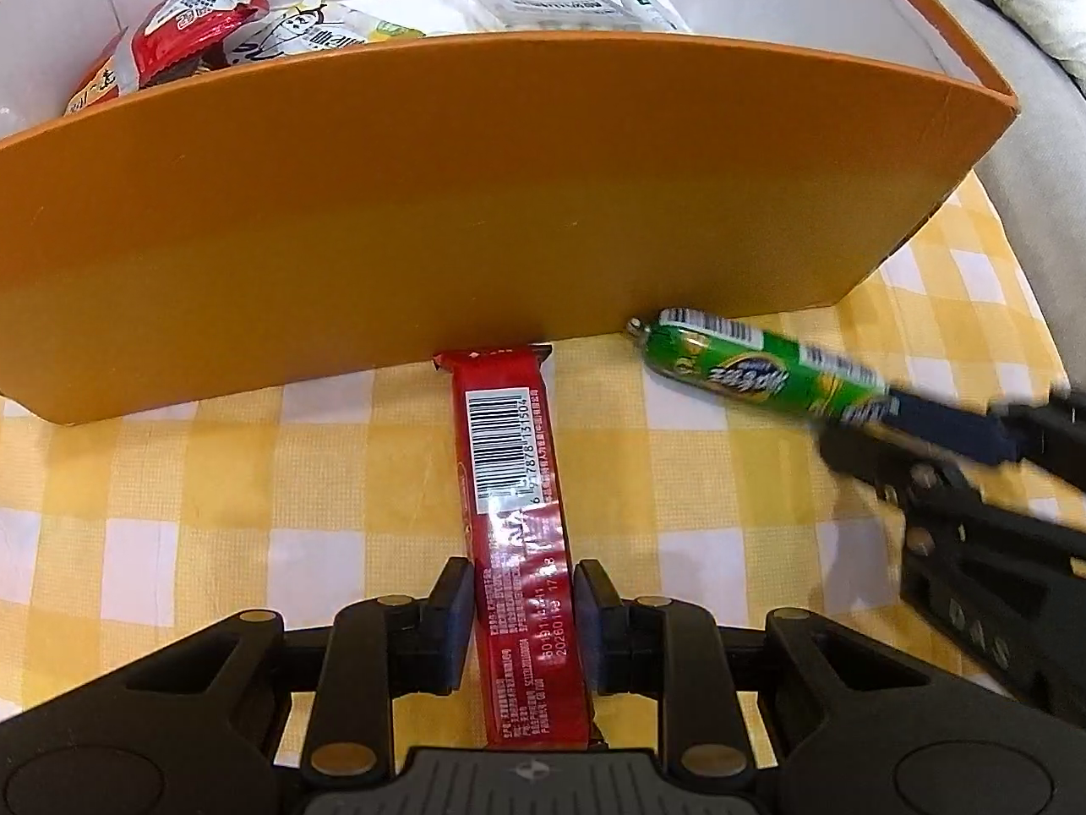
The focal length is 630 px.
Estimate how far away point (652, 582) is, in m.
0.173
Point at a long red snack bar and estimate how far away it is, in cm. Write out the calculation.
Location: (507, 462)
Endpoints: (473, 554), (565, 544)
Span in the image = sqrt((565 - 473)^2 + (554 - 544)^2) = 93 px
True span: about 2.2 cm
Depth = focal length * true span / span in the image = 630 * 2.2 / 93 = 14.9 cm
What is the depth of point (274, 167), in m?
0.098
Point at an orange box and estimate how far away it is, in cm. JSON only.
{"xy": [319, 214], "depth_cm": 11.3}
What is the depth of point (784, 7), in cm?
19.7
